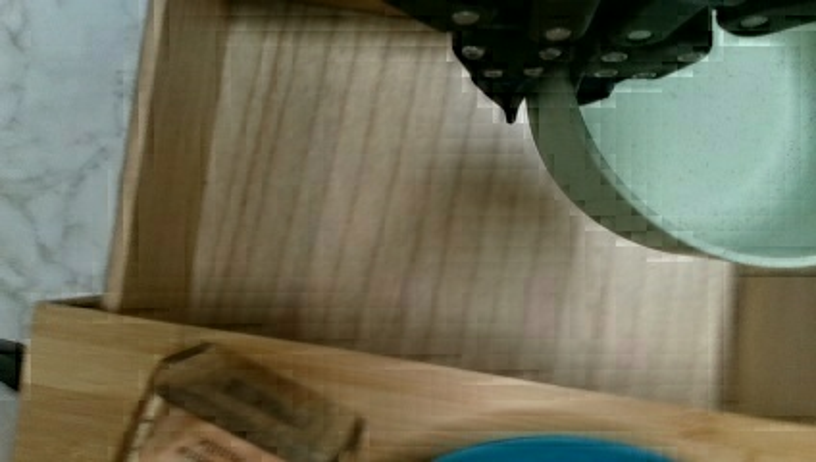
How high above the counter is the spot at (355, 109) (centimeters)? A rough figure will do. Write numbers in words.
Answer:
three centimetres
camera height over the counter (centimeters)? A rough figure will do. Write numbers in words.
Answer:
forty centimetres
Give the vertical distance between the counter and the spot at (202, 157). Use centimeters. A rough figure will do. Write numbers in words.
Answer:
five centimetres
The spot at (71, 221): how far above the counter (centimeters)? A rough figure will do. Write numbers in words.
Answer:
zero centimetres
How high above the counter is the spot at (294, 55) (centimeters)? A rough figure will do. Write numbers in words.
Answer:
three centimetres
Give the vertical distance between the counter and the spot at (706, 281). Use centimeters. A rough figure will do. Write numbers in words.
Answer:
three centimetres
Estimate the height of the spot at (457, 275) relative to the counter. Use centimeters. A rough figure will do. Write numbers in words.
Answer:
three centimetres
